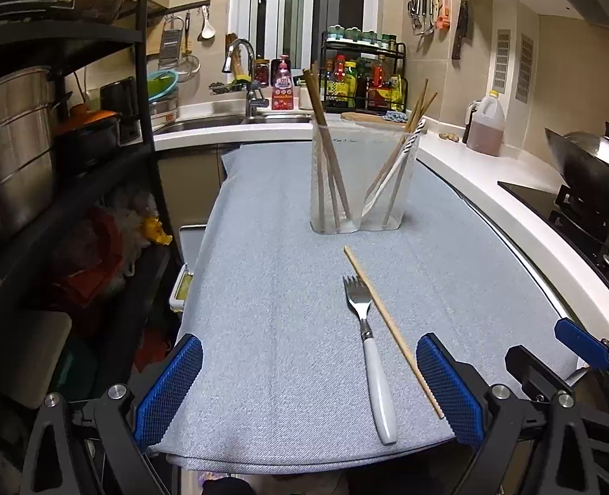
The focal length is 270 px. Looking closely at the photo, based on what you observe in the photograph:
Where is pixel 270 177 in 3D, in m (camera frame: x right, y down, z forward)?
(-0.071, -0.148, 0.550)

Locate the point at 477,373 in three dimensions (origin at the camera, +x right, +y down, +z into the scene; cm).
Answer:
(5.9, 4.3, 7.0)

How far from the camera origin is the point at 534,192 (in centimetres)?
47.0

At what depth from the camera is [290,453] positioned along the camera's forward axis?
0.148m

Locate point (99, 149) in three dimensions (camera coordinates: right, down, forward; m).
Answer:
(-0.534, -0.262, 0.514)

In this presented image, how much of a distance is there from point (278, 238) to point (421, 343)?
0.929ft

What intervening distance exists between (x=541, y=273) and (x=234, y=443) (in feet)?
1.520

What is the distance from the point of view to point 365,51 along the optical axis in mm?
995

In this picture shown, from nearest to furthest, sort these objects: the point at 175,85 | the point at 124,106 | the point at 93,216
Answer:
the point at 93,216 → the point at 124,106 → the point at 175,85

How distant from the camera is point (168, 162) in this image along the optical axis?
0.777 m

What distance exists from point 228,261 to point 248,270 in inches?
1.27

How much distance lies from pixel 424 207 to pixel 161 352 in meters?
0.916

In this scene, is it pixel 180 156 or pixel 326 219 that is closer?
pixel 326 219

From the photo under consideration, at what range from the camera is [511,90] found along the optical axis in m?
0.645

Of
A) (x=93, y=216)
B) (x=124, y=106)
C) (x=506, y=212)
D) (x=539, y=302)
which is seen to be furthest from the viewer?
(x=124, y=106)

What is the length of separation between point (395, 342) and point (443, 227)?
260 millimetres

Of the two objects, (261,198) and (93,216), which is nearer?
(261,198)

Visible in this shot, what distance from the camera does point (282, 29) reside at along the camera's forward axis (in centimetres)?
105.0

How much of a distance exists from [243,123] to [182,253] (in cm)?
57.3

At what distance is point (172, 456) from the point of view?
0.448 ft

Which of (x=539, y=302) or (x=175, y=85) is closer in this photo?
(x=539, y=302)

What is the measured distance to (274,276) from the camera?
0.305m

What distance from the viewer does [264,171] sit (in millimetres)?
579
